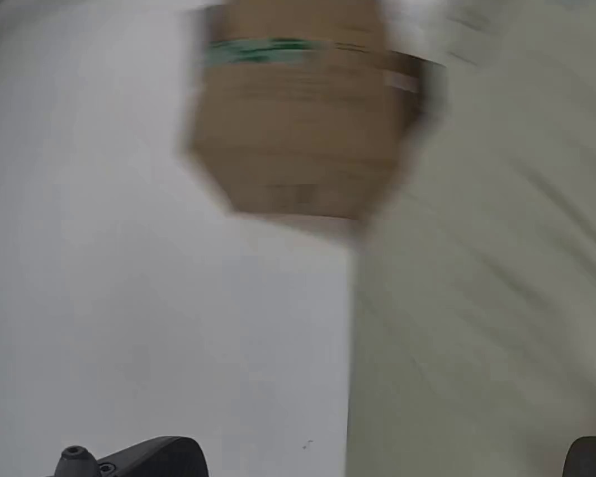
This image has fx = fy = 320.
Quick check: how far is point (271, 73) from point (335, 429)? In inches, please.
approximately 48.7 inches
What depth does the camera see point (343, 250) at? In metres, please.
approximately 1.248 metres
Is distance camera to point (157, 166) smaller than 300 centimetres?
yes
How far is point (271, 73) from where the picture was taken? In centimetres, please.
approximately 68.4 centimetres
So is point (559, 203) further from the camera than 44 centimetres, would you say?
no
